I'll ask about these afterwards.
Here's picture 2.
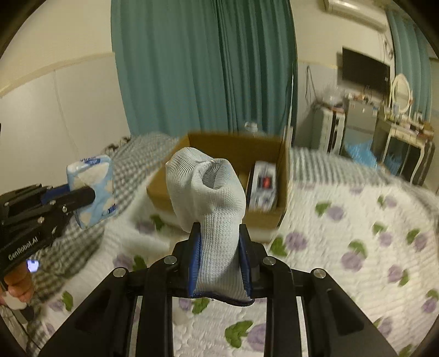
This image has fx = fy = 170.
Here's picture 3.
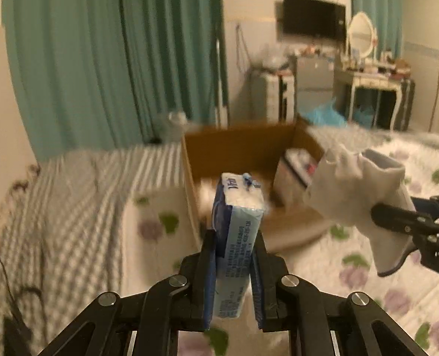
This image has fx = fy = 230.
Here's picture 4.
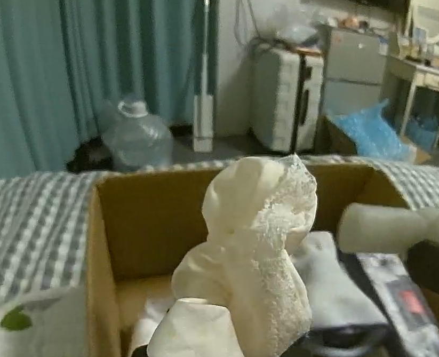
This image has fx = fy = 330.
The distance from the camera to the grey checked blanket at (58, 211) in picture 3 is 314 millimeters.
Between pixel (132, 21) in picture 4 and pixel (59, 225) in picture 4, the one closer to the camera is pixel (59, 225) in picture 4.
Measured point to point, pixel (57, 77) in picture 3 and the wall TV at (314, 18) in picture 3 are 2224 millimeters apart.
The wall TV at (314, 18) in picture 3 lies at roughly 1729 millimeters from the camera.
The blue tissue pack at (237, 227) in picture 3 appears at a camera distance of 94 millimeters.
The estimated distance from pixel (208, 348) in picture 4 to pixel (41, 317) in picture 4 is 215 millimeters.
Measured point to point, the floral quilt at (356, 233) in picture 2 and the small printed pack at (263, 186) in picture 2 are 226 millimeters apart.
